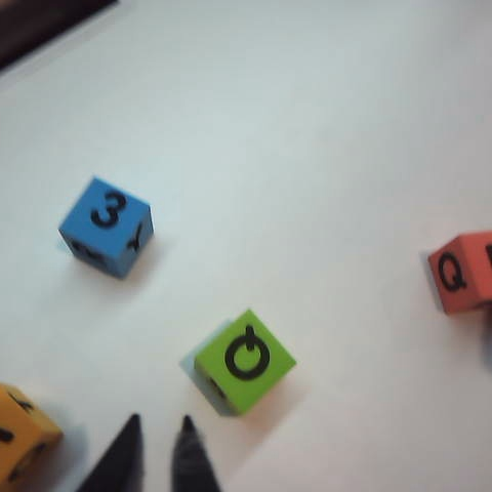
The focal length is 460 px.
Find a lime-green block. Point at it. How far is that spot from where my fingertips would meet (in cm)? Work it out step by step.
Where the fingertips would meet: at (160, 433), depth: about 9.5 cm
Lime-green block: at (245, 361), depth: about 31.8 cm
Ahead = object depth - fingertip depth = 31.8 - 9.5 = 22.3 cm
Right of the fingertips: about 3.7 cm
Down from the fingertips: about 4.0 cm
Straight-line distance = sqrt(ahead^2 + right^2 + down^2) = sqrt(22.3^2 + 3.7^2 + 4.0^2) = 23.0 cm
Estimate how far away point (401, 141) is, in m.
0.444
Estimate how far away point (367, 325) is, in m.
0.382
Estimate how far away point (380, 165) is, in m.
0.435
